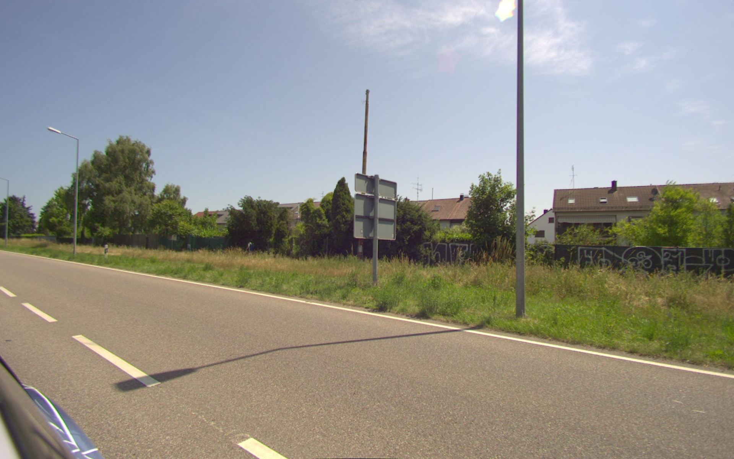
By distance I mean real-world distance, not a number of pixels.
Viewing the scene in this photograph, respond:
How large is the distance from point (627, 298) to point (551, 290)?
5.06 feet

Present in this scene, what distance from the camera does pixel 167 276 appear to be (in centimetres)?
1467

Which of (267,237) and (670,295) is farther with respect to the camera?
(267,237)

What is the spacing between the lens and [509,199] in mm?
19829

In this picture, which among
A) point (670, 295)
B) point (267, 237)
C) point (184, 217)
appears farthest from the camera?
point (184, 217)

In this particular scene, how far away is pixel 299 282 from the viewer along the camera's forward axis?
489 inches

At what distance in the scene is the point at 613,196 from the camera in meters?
50.5

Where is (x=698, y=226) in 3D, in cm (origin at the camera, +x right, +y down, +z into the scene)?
(1747, -8, 1977)

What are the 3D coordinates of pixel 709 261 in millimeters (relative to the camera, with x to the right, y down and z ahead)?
(15650, 1473, 17136)

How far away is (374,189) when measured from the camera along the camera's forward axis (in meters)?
11.1

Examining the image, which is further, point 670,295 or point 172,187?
point 172,187

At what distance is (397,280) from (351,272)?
6.76 ft

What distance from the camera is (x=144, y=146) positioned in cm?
5113

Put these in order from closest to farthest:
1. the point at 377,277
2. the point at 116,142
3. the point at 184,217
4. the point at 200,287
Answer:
the point at 200,287 → the point at 377,277 → the point at 184,217 → the point at 116,142

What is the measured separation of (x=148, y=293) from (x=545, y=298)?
1035 centimetres

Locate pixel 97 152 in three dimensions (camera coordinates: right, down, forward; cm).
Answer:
(-3413, -945, 4929)

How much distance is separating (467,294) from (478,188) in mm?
11853

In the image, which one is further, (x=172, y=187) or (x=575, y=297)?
(x=172, y=187)

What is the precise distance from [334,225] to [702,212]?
21.0 m

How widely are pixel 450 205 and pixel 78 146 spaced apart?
49756 millimetres

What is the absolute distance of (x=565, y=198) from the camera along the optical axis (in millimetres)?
53155

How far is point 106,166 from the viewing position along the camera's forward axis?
4957 cm

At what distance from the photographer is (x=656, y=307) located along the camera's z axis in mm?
7526
